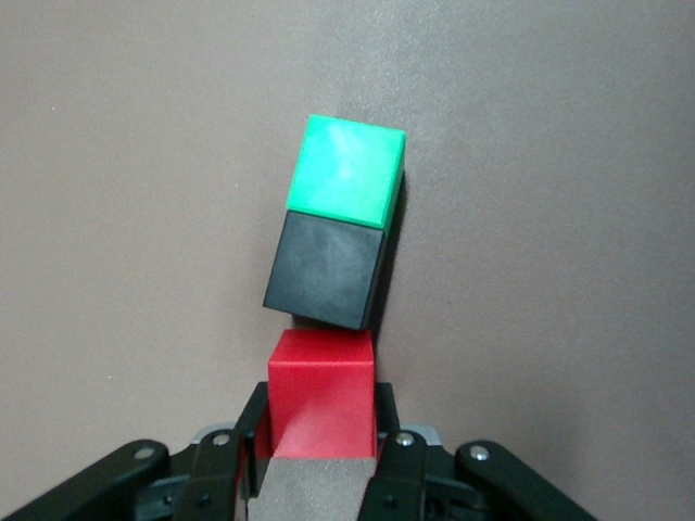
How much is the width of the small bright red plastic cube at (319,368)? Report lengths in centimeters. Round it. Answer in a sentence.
The physical width of the small bright red plastic cube at (319,368) comes out to 3 centimeters.
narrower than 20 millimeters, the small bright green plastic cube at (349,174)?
no
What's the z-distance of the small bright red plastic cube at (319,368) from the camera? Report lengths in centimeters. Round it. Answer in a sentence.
The estimated depth of the small bright red plastic cube at (319,368) from the camera is 14 centimeters.
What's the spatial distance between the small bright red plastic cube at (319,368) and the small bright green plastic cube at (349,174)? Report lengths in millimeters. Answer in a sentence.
Between the small bright red plastic cube at (319,368) and the small bright green plastic cube at (349,174), the distance is 69 millimeters.
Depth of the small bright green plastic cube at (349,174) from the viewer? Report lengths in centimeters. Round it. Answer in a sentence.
In camera coordinates, the small bright green plastic cube at (349,174) has a depth of 15 centimeters.
